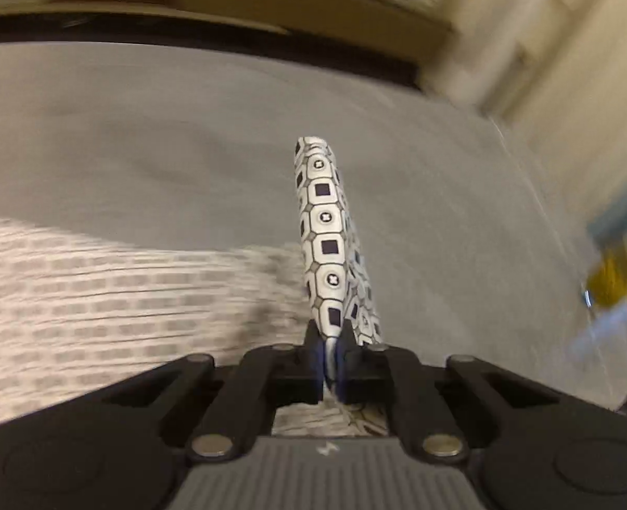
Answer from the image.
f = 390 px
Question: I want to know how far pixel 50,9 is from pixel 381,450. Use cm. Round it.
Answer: 155 cm

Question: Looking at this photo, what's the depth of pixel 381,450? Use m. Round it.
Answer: 0.06 m

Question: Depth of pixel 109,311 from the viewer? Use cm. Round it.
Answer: 20 cm

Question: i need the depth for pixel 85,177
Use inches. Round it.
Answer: 10 in

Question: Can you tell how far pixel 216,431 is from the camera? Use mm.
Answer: 66 mm

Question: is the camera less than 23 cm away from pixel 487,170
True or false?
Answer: False

